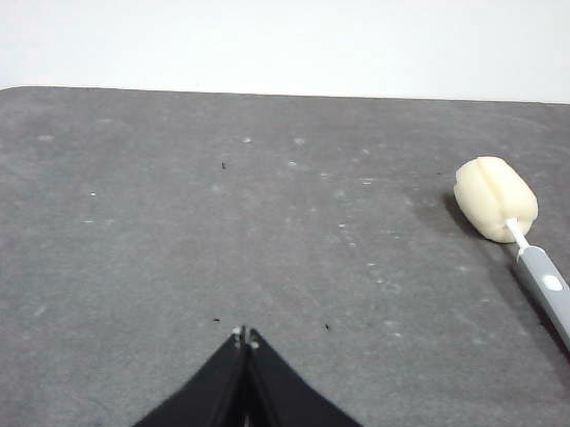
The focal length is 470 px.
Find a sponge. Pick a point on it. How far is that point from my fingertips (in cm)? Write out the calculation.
Where the fingertips would meet: pixel (249, 363), depth ≈ 12.3 cm
Sponge: pixel (492, 194), depth ≈ 39.3 cm
Ahead = object depth - fingertip depth = 39.3 - 12.3 = 27.0 cm
Right of the fingertips ≈ 20.4 cm
Down from the fingertips ≈ -7.5 cm
Straight-line distance = √(ahead² + right² + down²) = √(27.0² + 20.4² + (-7.5)²) = 34.7 cm
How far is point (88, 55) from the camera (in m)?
0.697
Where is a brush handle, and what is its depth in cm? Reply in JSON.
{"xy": [536, 267], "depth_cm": 34.0}
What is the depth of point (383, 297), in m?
0.333
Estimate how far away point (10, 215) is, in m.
0.405
